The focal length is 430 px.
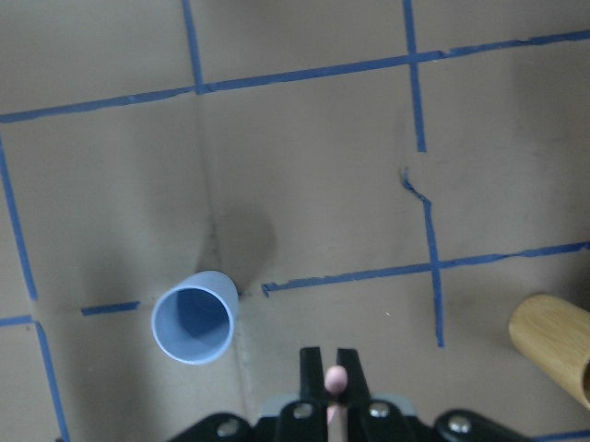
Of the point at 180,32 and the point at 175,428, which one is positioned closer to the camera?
the point at 180,32

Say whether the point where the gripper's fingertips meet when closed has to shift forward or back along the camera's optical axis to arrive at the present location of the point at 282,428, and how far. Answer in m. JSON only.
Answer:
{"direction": "back", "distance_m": 0.054}

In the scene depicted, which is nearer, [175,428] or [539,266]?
[539,266]

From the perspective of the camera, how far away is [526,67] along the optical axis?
47.2cm

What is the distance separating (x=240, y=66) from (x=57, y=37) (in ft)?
0.68

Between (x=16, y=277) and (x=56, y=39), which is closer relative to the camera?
(x=56, y=39)

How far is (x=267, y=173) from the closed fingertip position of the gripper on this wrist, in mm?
354

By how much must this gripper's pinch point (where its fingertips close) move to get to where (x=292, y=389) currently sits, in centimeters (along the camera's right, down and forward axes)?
(-2.0, 15.3, 36.7)

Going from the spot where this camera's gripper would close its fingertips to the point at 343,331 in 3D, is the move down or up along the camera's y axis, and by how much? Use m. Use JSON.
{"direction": "down", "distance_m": 0.078}

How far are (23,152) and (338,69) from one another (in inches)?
14.77

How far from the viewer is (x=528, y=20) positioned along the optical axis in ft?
1.53

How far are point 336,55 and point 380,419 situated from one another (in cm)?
43.3

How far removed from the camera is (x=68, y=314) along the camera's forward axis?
0.52 metres

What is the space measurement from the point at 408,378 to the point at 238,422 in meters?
0.46

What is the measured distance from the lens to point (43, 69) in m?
0.48

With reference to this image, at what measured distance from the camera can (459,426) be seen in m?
0.10

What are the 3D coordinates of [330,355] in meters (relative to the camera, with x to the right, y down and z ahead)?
(0.037, 0.169, 0.520)

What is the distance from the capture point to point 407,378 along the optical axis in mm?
522

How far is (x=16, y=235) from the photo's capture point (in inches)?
19.90

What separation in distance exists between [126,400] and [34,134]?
1.112ft

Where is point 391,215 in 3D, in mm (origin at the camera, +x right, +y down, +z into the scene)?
(106, -3, 496)

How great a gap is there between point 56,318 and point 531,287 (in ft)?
1.88

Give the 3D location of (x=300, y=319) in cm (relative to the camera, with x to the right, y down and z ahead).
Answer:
(-0.1, 12.3, 51.4)

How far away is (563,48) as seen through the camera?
0.47m

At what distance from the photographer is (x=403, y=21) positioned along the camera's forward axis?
46.8cm
